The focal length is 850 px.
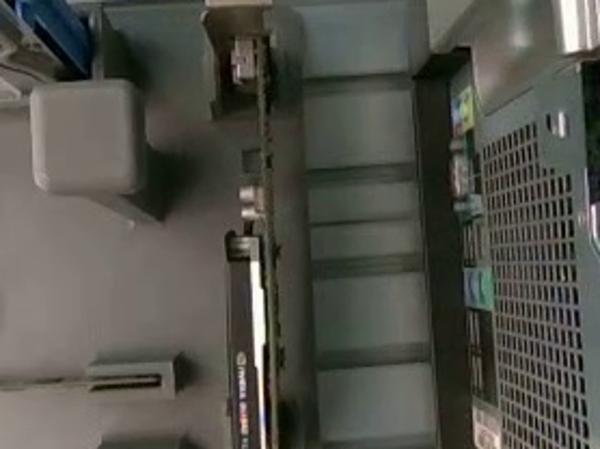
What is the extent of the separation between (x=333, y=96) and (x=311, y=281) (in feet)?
0.267

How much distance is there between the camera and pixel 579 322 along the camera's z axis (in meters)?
0.234

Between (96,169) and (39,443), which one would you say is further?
(39,443)

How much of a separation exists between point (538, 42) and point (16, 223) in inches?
9.04

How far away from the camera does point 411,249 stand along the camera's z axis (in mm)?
374

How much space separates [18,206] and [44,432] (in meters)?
0.099

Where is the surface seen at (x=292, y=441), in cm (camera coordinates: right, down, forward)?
(-0.3, 8.5, 32.9)

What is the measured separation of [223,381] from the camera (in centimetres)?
36.3

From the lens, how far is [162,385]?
339 millimetres

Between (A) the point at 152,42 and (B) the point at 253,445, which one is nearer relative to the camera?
(B) the point at 253,445

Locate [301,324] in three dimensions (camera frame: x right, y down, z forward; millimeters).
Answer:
(0, 44, 365)

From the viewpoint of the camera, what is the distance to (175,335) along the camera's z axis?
1.192 ft

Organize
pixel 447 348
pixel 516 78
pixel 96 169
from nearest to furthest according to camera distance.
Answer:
pixel 96 169 → pixel 516 78 → pixel 447 348

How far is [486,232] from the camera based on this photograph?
0.322 metres

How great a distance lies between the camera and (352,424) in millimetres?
369

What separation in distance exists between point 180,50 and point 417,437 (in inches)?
7.76

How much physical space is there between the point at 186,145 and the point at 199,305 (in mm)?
69

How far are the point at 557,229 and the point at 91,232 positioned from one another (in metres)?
0.201

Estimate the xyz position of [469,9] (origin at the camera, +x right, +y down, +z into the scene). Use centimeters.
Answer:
(5.3, -6.7, 27.1)

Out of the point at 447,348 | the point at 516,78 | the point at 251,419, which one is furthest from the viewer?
the point at 447,348

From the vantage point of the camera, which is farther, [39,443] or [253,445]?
[39,443]

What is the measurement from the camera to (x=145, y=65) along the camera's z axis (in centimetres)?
36.9

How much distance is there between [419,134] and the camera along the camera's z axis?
360 mm
